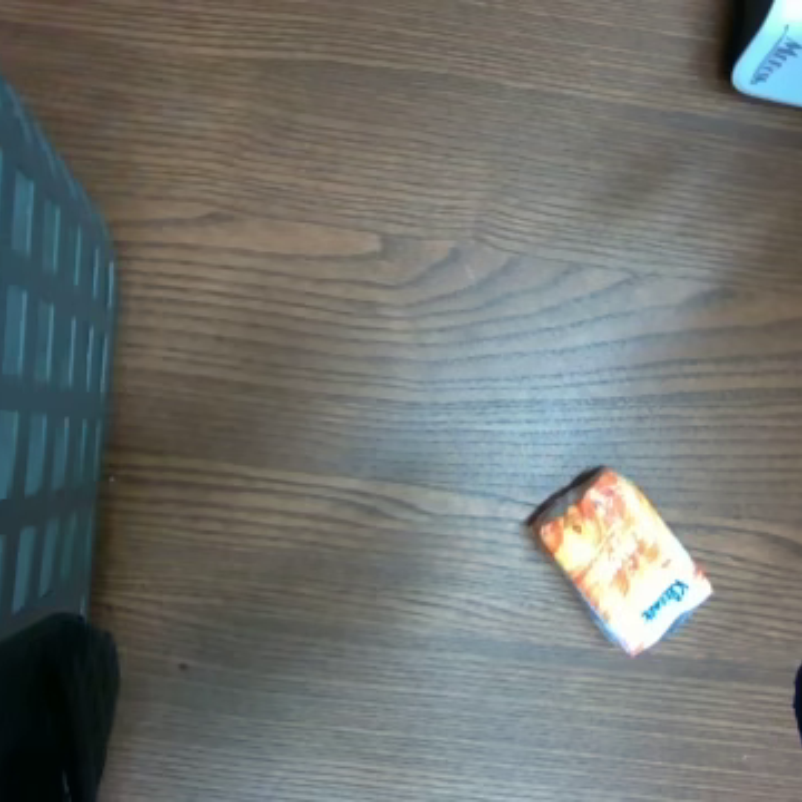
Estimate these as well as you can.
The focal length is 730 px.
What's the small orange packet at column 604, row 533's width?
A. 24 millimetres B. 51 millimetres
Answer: B
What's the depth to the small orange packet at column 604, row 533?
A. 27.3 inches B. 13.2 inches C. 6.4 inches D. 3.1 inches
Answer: B
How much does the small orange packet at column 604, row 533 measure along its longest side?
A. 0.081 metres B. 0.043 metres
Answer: A
